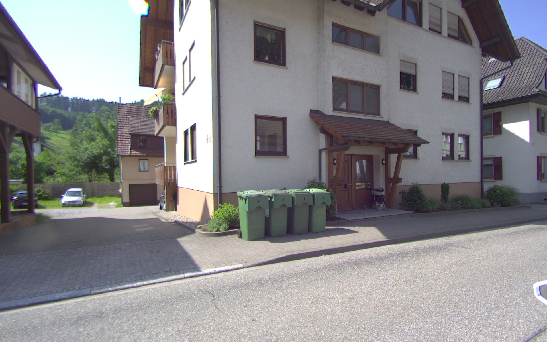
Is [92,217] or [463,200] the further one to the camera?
[92,217]

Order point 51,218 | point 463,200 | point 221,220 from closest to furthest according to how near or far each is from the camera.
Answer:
1. point 221,220
2. point 463,200
3. point 51,218

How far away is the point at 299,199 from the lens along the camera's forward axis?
22.5 feet

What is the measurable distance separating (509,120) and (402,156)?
40.1 feet

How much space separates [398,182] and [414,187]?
95 centimetres

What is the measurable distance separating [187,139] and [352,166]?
6.44 metres

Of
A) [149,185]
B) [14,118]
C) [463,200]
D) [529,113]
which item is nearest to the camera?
[14,118]

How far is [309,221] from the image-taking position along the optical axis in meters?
7.25

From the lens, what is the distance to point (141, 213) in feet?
49.2

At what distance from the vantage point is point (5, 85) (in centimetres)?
985

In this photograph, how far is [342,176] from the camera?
1052 cm

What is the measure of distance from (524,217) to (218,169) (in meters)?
11.3

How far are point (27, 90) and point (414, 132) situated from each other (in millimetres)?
16994

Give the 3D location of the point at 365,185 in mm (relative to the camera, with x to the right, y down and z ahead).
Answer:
(3567, 466, 11132)

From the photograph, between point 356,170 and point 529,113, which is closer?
point 356,170

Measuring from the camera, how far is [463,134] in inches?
566

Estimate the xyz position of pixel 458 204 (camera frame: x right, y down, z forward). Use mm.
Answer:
(7843, 1281, 12016)

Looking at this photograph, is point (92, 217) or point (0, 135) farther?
point (92, 217)

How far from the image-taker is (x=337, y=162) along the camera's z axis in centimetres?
914

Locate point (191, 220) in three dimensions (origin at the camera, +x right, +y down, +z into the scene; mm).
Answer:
(-2870, 1554, 9552)

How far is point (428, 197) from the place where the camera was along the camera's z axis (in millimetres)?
11701

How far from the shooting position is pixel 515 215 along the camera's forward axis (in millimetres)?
10491

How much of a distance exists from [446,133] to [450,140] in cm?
42
